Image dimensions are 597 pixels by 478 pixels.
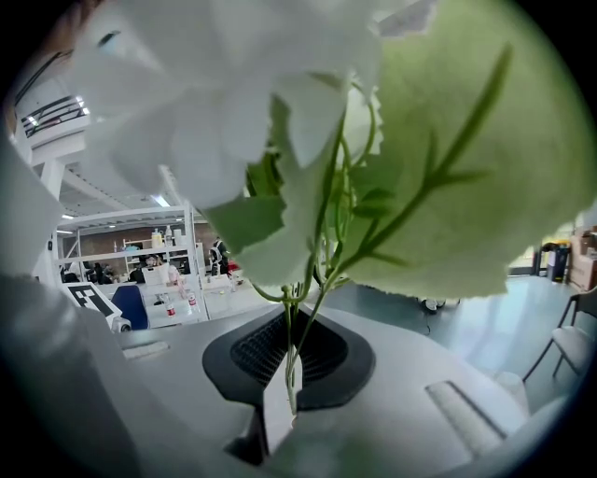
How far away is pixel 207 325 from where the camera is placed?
0.594 m

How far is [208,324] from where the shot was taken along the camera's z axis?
1.970 ft

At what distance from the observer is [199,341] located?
463 mm

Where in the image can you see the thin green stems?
[288, 323]

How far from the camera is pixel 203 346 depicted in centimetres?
43.2

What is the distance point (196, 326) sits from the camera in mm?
571

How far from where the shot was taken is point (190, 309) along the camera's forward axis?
4.384 feet

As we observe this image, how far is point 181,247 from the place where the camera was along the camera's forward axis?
127.1 centimetres
